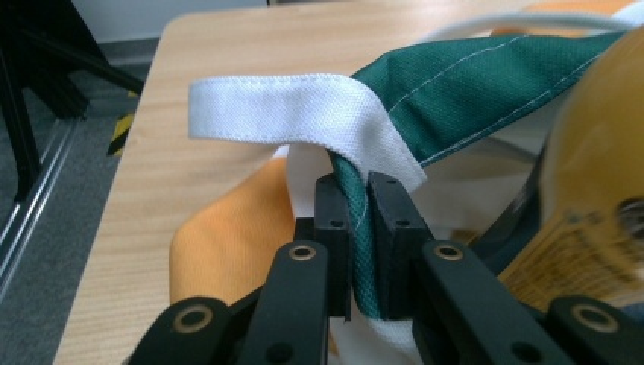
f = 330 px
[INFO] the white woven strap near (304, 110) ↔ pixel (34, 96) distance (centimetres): 153.0
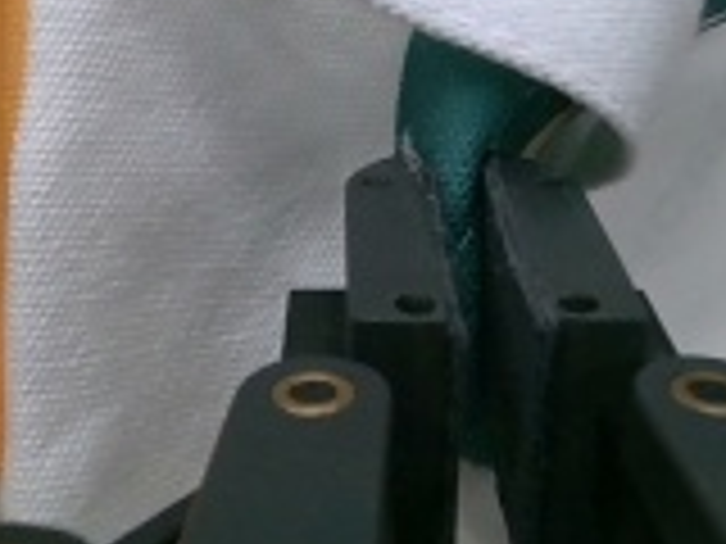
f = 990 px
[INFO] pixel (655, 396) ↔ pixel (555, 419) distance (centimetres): 1.1
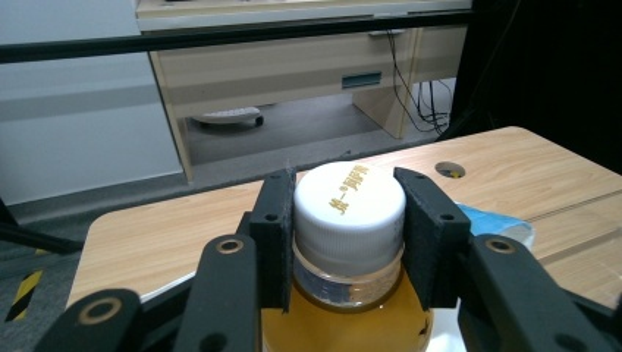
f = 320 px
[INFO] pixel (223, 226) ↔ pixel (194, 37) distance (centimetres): 73.8
